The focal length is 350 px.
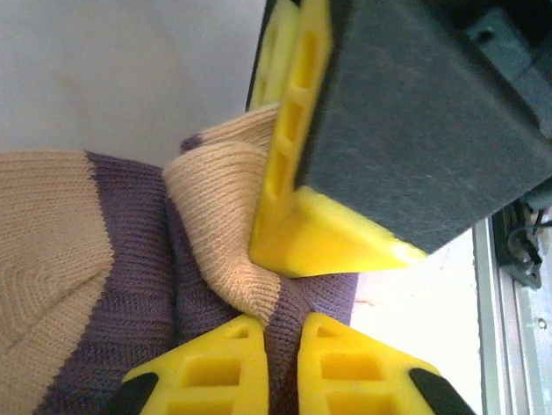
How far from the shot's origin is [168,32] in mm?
132

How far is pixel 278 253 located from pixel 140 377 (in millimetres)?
37

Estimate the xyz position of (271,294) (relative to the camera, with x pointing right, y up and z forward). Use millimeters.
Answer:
(-1, -21, 83)

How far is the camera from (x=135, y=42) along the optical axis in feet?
0.399

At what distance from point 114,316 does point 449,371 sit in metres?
0.188

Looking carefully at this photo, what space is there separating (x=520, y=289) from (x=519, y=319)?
3.2 centimetres

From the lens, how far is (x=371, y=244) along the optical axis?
70 mm

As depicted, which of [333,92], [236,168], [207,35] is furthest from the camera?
[207,35]

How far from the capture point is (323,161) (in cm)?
5.8

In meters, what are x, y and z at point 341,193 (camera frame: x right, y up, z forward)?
(0.012, 0.002, 0.062)

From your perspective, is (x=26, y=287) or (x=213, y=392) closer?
(x=213, y=392)

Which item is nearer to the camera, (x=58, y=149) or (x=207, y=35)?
(x=58, y=149)

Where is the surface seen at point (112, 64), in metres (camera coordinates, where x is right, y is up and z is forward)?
(-0.054, 0.047, 0.114)

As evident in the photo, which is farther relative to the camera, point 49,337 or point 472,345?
point 472,345

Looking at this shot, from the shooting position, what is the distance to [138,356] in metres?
0.087

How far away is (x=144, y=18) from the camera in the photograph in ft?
0.415

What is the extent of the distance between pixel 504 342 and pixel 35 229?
11.40 inches

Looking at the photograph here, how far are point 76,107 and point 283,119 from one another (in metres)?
0.071

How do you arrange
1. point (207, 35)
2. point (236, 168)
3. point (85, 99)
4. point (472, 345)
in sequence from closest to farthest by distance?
point (236, 168)
point (85, 99)
point (207, 35)
point (472, 345)

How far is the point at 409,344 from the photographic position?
0.580ft

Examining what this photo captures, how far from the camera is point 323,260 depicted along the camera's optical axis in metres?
0.079

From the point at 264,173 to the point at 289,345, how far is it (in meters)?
0.040

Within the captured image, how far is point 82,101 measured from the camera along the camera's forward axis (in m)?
0.105
